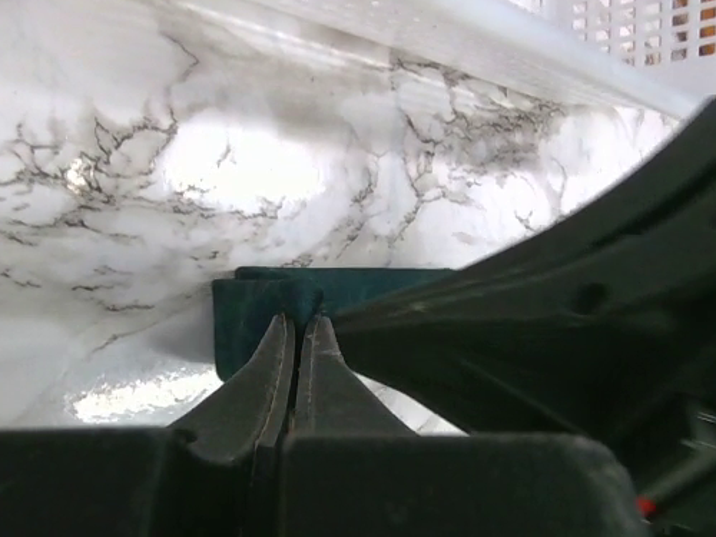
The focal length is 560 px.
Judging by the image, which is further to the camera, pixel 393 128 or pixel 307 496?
pixel 393 128

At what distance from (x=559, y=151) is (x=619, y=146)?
3.78 inches

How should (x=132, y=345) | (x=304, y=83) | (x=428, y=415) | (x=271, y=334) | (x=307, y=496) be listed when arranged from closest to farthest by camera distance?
(x=307, y=496) < (x=271, y=334) < (x=132, y=345) < (x=304, y=83) < (x=428, y=415)

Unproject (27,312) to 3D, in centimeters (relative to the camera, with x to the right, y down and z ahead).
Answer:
(-10.8, 1.5, 17.7)

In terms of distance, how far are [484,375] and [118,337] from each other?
12.8cm

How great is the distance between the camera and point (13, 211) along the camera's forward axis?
0.567 ft

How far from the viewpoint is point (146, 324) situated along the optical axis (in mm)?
203

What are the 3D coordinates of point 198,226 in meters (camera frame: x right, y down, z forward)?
(-0.062, -0.016, 0.216)

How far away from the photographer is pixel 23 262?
0.175 meters

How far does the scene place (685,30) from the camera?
343 millimetres

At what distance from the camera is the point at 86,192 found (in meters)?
0.187

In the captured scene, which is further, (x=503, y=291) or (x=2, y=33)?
(x=2, y=33)

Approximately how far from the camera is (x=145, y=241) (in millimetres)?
202

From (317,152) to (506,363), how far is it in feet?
0.461

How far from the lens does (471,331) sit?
0.148 m

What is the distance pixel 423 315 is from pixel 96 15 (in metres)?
0.152

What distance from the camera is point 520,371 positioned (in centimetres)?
15.2

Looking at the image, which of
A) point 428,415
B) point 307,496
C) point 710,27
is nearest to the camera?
point 307,496

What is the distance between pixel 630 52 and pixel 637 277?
0.987 feet

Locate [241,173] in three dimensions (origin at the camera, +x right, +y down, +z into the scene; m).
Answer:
(-0.048, -0.039, 0.228)

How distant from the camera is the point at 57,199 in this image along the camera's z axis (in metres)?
0.182

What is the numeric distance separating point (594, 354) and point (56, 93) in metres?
0.182

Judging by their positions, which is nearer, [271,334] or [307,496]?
[307,496]
